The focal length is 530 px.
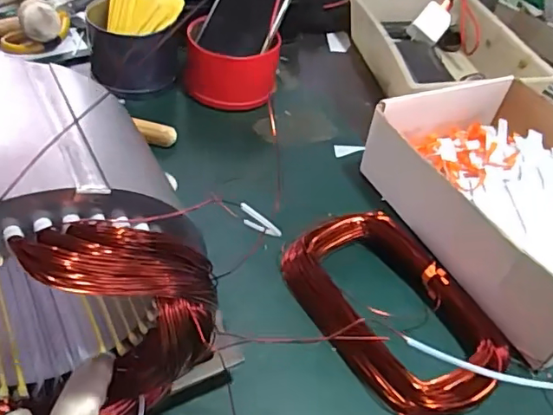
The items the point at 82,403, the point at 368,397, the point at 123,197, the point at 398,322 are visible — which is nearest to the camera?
the point at 123,197

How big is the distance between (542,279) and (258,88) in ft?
1.10

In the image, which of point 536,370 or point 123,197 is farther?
point 536,370

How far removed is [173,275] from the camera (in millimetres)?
213

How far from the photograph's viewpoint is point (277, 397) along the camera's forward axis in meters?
0.36

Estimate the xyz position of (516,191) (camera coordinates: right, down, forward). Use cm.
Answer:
(21.1, -1.4, 47.9)

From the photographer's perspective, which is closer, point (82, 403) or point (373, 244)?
point (82, 403)

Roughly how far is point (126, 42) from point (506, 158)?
392 millimetres

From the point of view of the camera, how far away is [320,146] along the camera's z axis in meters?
0.57

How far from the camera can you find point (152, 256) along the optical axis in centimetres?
20.8

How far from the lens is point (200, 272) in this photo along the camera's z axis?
22.9cm

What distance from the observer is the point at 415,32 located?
28.76 inches

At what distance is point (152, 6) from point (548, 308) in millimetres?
464

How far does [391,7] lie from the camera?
72.9 cm

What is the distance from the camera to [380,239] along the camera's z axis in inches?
18.12

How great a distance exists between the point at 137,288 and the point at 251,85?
40.2 cm

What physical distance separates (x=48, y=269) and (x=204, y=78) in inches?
16.34

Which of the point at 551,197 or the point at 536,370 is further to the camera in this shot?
the point at 551,197

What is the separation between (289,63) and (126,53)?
226 millimetres

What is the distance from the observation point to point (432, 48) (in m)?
0.72

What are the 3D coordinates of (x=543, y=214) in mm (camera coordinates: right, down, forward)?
(223, 6, 458)

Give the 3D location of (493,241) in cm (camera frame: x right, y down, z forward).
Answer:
(15.8, 2.5, 39.6)

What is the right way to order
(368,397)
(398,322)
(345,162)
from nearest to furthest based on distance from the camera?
(368,397) → (398,322) → (345,162)
